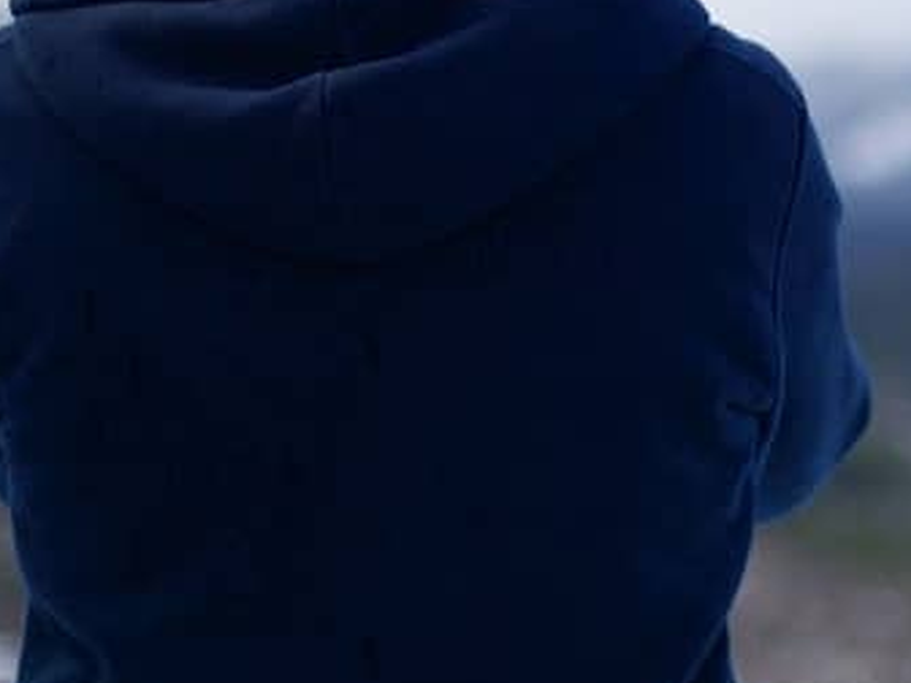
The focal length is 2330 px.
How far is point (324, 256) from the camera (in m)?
1.18
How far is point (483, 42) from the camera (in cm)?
117.8
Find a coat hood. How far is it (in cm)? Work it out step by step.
Position in the image: (356, 63)
Edges: (36, 90), (709, 25)
Size in pixels = sqrt((709 - 36)**2 + (90 - 25)**2) = 676 px
Real size ~ 34.4 cm
Depth = focal length * real size / size in pixels = 2330 * 34.4 / 676 = 118.6 cm
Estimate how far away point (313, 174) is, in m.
1.17
